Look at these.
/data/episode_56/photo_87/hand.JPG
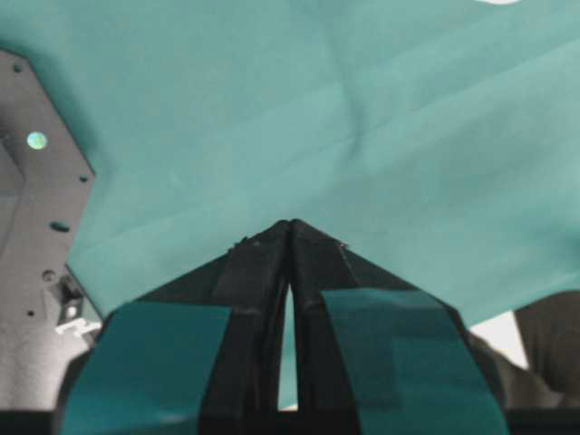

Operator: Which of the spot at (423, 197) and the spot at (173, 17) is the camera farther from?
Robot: Probably the spot at (423, 197).
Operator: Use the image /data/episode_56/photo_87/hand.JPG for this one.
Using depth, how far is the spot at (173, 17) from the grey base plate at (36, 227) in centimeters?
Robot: Roughly 17.1 cm.
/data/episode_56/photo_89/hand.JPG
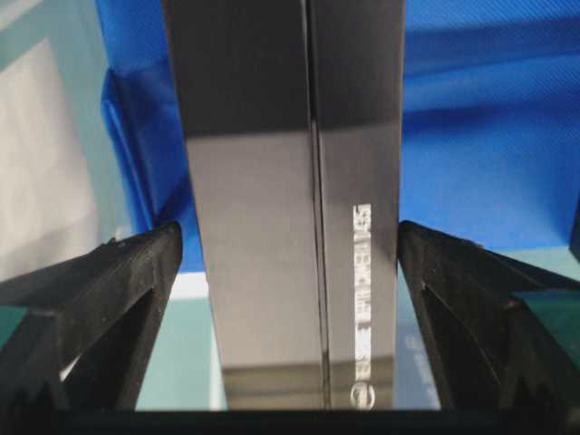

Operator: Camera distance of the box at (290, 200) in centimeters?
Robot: 14.6 cm.
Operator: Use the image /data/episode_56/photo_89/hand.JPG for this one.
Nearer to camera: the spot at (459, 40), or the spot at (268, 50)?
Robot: It looks like the spot at (268, 50) is nearer.
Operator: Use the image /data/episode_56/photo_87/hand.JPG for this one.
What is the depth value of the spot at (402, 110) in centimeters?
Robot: I'd say 43.1 cm.
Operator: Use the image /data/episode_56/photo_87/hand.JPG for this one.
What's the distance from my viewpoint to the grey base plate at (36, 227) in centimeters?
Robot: Somewhere near 40.0 cm.
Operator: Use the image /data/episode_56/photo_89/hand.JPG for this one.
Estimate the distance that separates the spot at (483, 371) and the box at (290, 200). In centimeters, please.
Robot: The distance is about 6.0 cm.
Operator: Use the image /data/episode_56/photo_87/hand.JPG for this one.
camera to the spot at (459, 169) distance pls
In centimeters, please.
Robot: The camera is 46.5 cm from the spot at (459, 169).
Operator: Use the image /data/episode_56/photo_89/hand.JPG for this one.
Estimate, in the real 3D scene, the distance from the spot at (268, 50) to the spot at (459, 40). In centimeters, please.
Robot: approx 11.7 cm
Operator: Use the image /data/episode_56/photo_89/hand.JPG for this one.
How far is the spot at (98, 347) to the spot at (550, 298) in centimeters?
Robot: I'd say 9.7 cm.
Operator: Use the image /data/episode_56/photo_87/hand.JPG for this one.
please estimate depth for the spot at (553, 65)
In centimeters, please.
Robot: It's about 44.2 cm away.
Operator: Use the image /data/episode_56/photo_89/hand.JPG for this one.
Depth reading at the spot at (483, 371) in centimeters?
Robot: It's roughly 12.8 cm from the lens.
